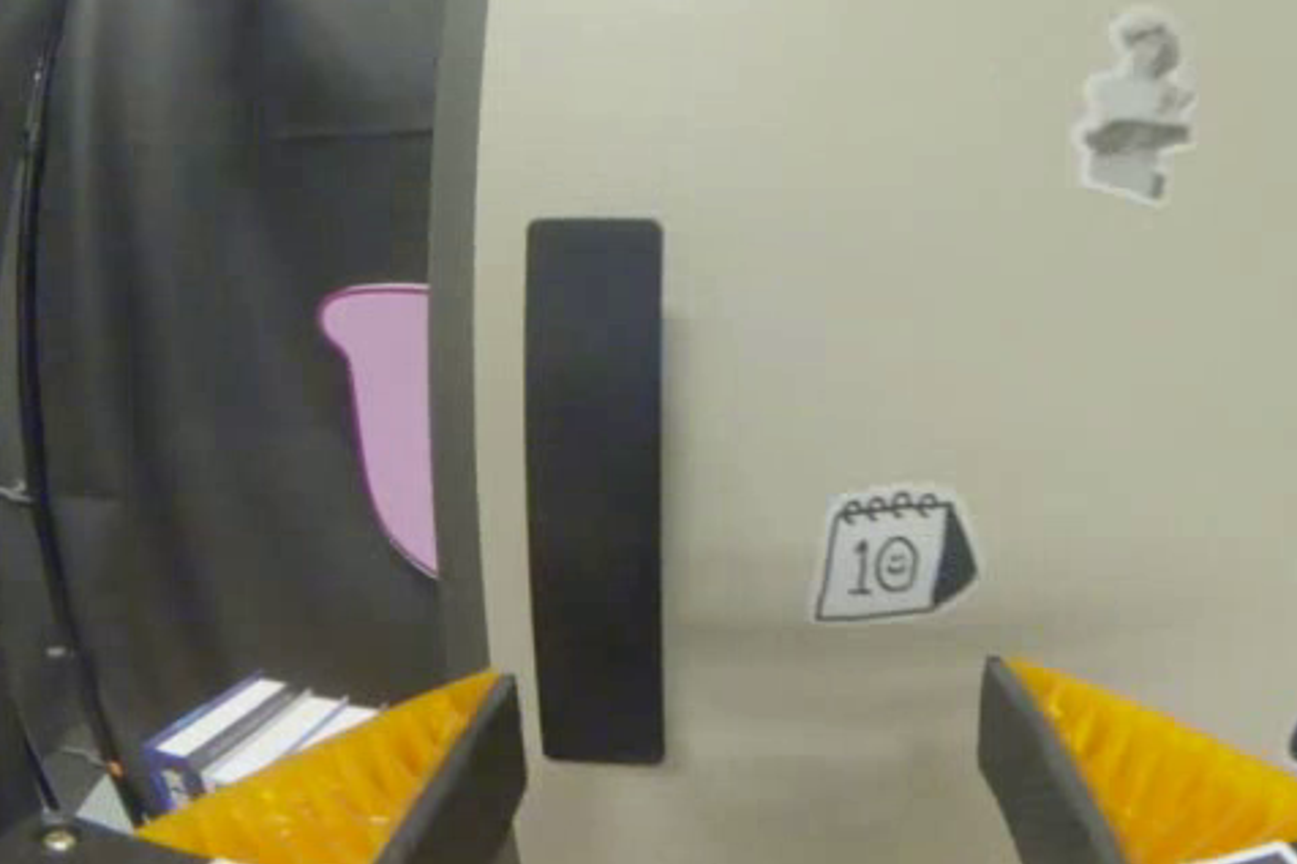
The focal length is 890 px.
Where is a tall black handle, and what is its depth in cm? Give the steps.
Pixel: (595, 489)
Endpoints: (527, 492), (663, 491)
Apparent size = √((663 - 527)² + (492 - 491)²) = 136 px
True size ≈ 3.1 cm
Distance = focal length × true size / apparent size = 890 × 3.1 / 136 = 20.3 cm
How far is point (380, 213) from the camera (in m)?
0.640
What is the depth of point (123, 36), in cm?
62.7
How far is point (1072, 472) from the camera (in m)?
0.204
